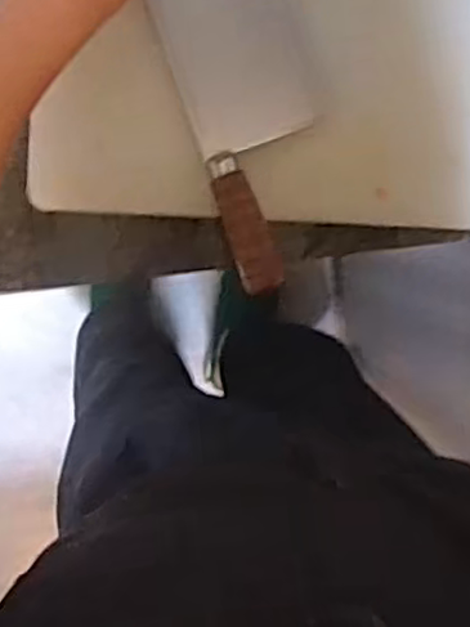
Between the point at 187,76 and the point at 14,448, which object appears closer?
the point at 187,76

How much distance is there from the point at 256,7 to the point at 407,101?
0.135m

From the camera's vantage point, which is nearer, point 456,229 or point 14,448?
point 456,229

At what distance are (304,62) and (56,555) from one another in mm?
420

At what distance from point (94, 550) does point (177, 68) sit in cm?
38.8

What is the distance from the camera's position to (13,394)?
1581mm

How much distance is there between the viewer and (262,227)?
0.620 m

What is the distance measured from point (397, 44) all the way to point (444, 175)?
107mm

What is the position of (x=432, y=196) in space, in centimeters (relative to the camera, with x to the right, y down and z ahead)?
(15.1, -9.2, 66.3)

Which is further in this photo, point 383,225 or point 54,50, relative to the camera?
point 383,225

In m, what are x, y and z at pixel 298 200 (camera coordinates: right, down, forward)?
(0.048, -0.088, 0.653)

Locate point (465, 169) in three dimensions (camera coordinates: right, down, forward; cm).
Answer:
(17.7, -11.2, 66.3)

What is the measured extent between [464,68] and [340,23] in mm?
102

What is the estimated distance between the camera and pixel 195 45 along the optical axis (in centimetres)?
61.6

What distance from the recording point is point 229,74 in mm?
624

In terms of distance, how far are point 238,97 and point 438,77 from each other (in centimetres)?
15.2

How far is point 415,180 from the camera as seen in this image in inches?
25.97

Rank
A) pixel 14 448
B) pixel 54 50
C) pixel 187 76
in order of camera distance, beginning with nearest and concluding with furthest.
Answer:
pixel 54 50 < pixel 187 76 < pixel 14 448

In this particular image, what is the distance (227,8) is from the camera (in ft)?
2.012

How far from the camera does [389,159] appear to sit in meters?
0.653

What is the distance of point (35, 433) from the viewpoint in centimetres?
160.9

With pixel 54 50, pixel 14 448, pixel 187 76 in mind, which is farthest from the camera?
pixel 14 448

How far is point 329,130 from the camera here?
2.115ft
